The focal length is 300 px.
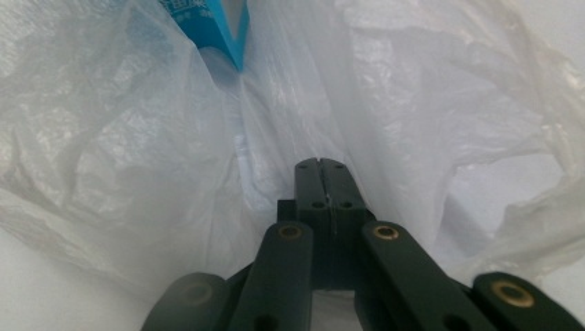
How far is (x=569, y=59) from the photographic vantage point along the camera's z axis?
0.469 feet

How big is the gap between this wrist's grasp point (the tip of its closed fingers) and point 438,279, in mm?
61

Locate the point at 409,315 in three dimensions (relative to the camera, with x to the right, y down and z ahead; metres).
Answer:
(0.020, 0.025, 0.050)

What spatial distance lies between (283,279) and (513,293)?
0.138ft

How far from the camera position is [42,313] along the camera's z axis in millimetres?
104

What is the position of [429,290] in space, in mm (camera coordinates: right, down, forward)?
(25, 22, 53)

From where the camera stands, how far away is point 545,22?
0.154 m

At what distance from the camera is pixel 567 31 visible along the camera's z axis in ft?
0.501

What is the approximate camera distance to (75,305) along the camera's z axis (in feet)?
0.351

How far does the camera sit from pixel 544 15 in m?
0.156

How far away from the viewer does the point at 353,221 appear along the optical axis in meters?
0.079

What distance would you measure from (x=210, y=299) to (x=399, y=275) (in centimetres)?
3.6

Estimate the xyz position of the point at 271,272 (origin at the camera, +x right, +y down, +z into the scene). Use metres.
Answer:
(-0.004, 0.021, 0.058)

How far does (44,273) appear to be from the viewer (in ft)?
0.317

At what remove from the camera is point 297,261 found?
0.201 ft
